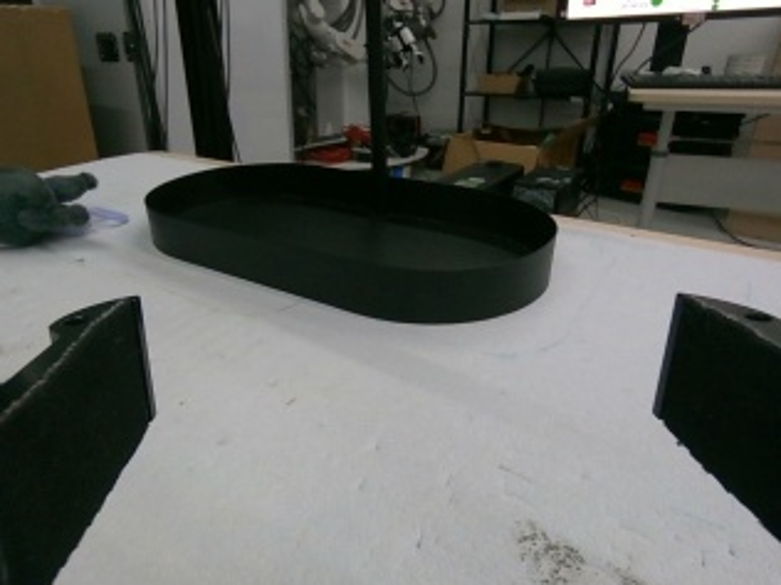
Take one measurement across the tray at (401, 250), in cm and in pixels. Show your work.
Real size ≈ 25.2 cm
Edges: (149, 214), (550, 271)
Size in the image = sqrt((550 - 149)^2 + (271 - 214)^2) = 405 px
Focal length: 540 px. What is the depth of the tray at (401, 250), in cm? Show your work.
Distance from the camera = focal length * real size / size in the image = 540 * 25.2 / 405 = 33.6 cm
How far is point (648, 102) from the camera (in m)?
1.21
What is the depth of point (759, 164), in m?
1.55
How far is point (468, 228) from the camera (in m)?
0.38
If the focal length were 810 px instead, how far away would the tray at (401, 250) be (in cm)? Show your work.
Distance from the camera = focal length * real size / size in the image = 810 * 25.2 / 405 = 50.4 cm
